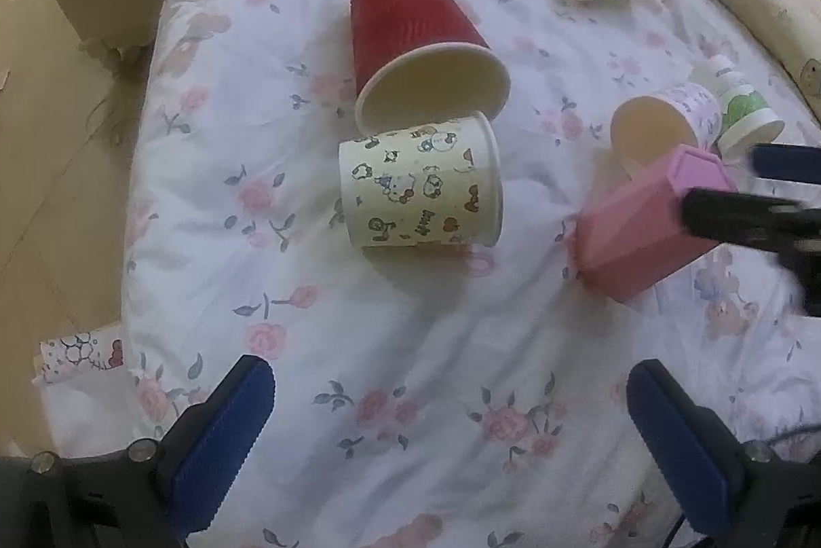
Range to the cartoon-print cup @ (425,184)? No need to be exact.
About 180mm from the camera.
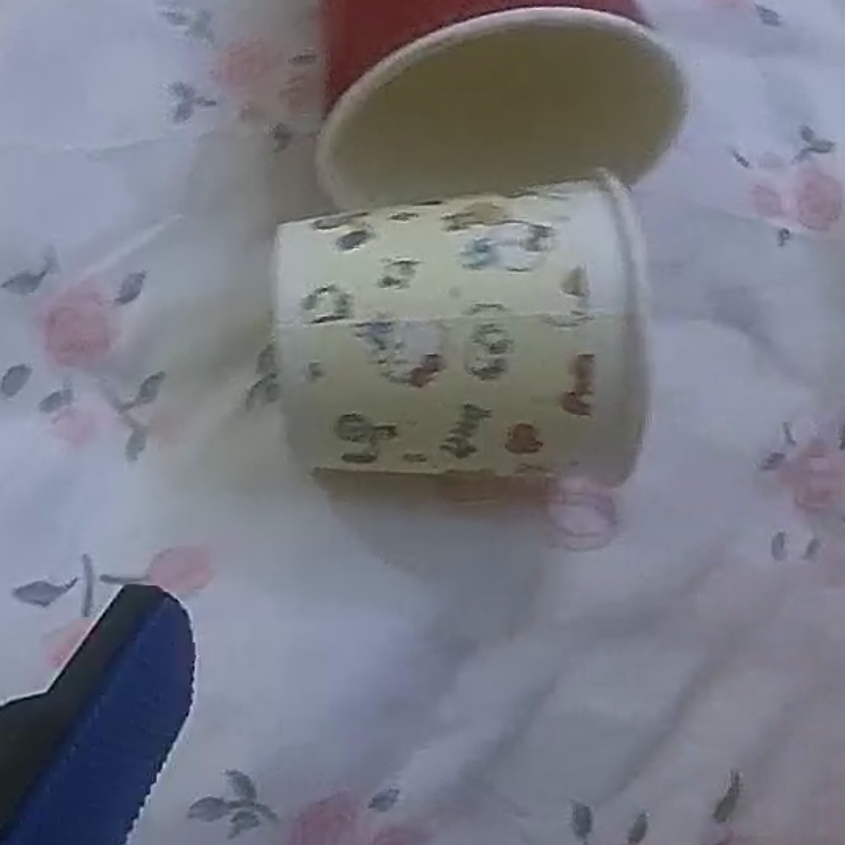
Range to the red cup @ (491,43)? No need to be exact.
About 187mm from the camera.
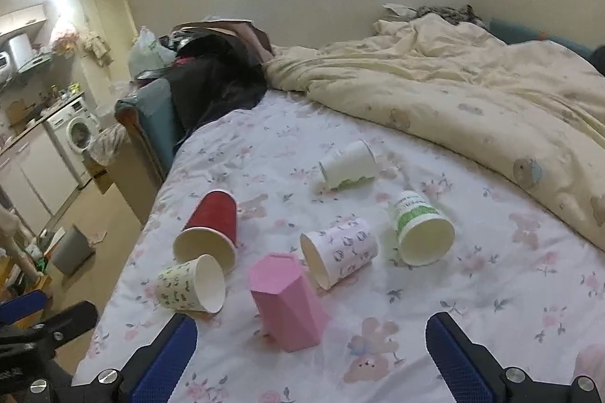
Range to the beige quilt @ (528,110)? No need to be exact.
About 427mm from the camera.
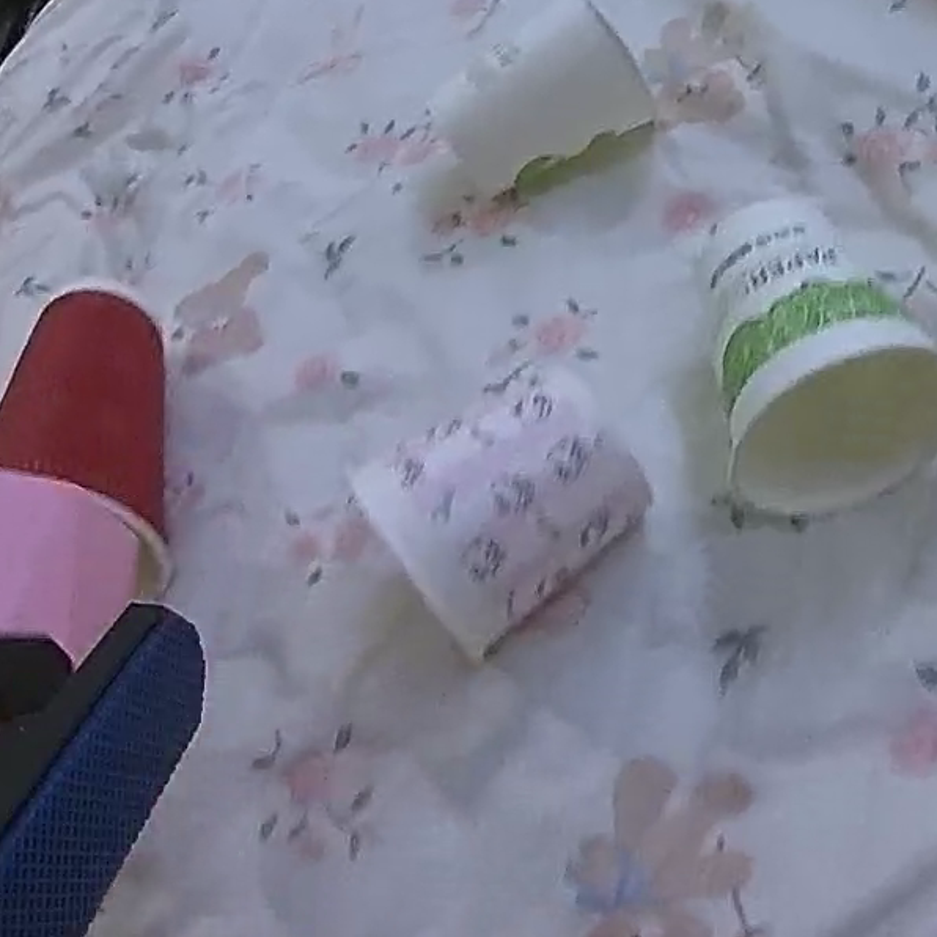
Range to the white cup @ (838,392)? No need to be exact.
About 257mm from the camera.
